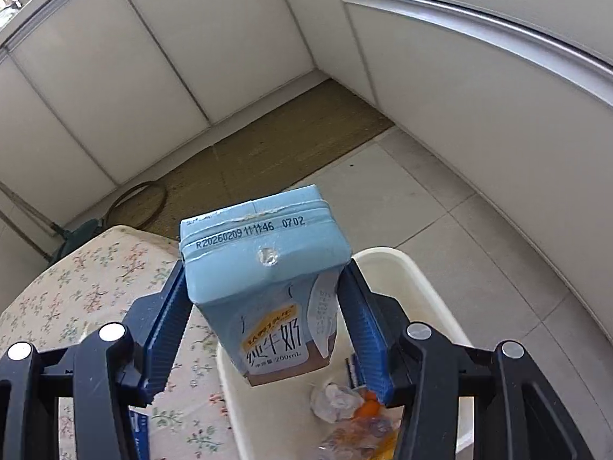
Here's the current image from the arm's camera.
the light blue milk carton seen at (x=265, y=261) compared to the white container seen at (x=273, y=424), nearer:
the light blue milk carton
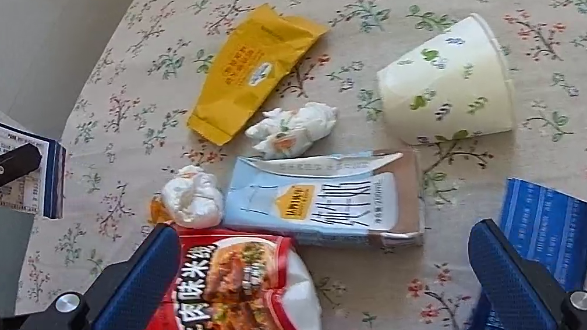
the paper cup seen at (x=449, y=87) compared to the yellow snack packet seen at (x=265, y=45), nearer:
the paper cup
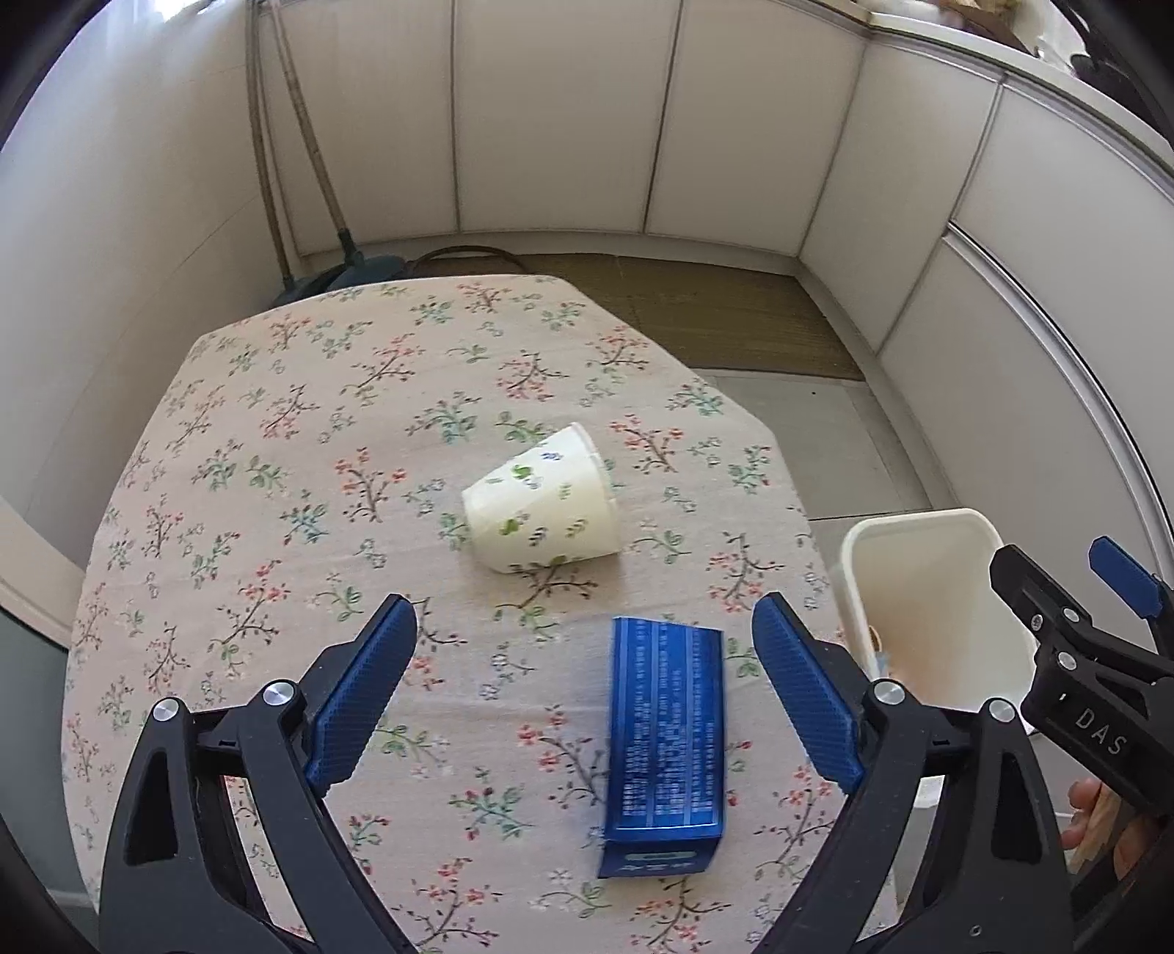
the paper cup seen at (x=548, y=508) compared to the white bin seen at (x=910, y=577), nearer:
the paper cup
